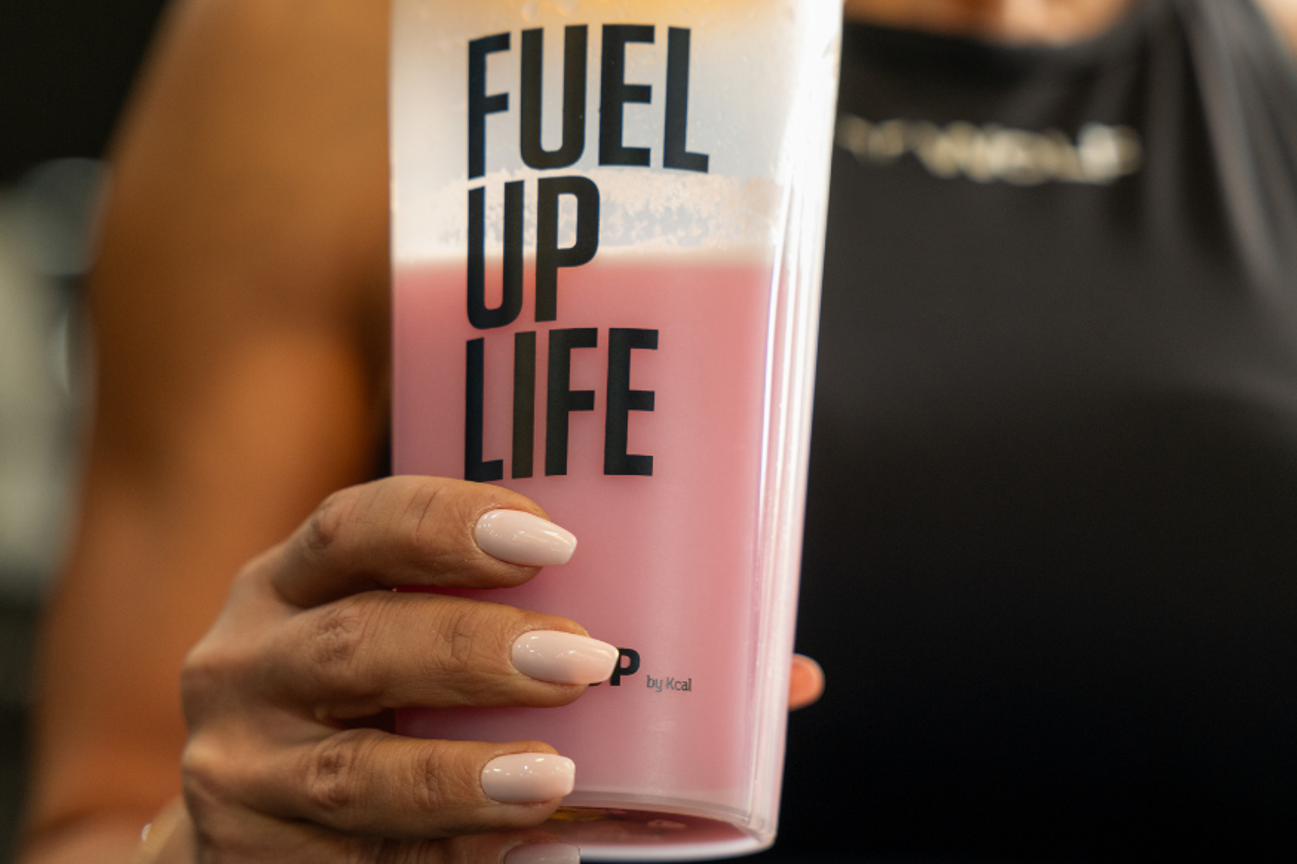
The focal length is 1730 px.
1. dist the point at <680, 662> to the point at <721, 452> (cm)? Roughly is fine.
4 cm
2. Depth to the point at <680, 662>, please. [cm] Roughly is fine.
34 cm
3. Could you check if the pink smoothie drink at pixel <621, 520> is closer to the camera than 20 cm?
Nope
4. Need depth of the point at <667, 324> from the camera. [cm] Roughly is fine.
34 cm
